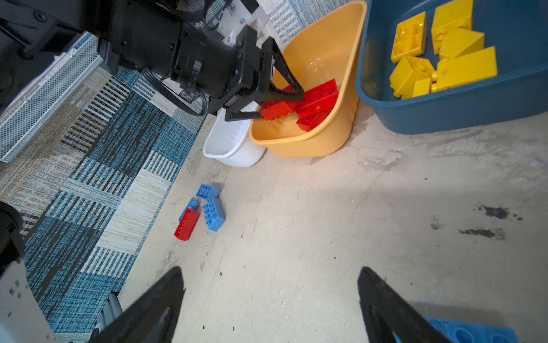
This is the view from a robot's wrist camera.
From the tips of the fingers, how far forward along the approach axis is the red lego at (185, 227)? Use centimetres. Leave out the unit.
Answer:
27.0
What's the end-effector-frame vertical offset between the gripper's line and the orange tub at (320, 54)? Use centimetres.
Answer:
10.6 up
remaining gripper advance to the blue brick at (214, 213)? Use centimetres. Leave out the unit.
Answer:
24.1
Does reaching the white tub at (242, 154) mean moving the hand left or right?
Answer:
left
Say whether the arm needs to shift left or right to align with the red lego at (185, 227).
Answer:
left
How much do the fingers need to go left or right to get in line with the orange tub at (320, 54)? Use centimetres.
Answer:
10.4 to the right
Along the direction of approach, how far does the white tub at (242, 154) lie ahead of the tips? Use centimetres. Leave out the unit.
Answer:
26.9
